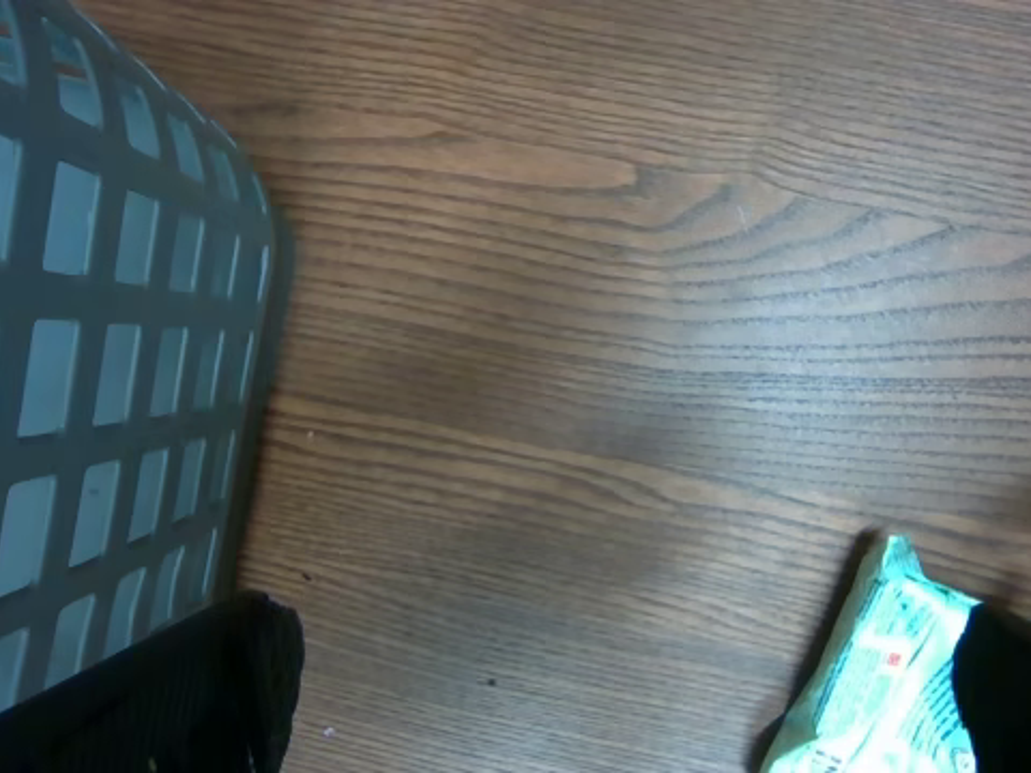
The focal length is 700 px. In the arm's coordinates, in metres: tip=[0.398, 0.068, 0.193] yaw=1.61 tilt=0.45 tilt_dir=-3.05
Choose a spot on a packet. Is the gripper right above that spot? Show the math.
Packet: pixel (883, 686)
Where the gripper would land: (625, 467)
Gap right in the picture: about 0.102 m
Gap up in the picture: about -0.080 m
Picture right, in the arm's axes = (cos(yaw), sin(yaw)) = (cos(1.61), sin(1.61)) = (-0.039, 0.999)
Picture up, in the arm's axes = (-sin(yaw), cos(yaw)) = (-0.999, -0.039)
Move = gap right * picture right + gap up * picture up = 0.102 * (-0.039, 0.999) + (-0.080) * (-0.999, -0.039) = (0.076, 0.105) m
Target = tip + move = (0.398, 0.068) + (0.076, 0.105) = (0.474, 0.173) m
Length of the move = sqrt(0.076^2 + 0.105^2) = 0.130 m
Lined up (within 0.02 m)? 0.130 >= 0.02, so no
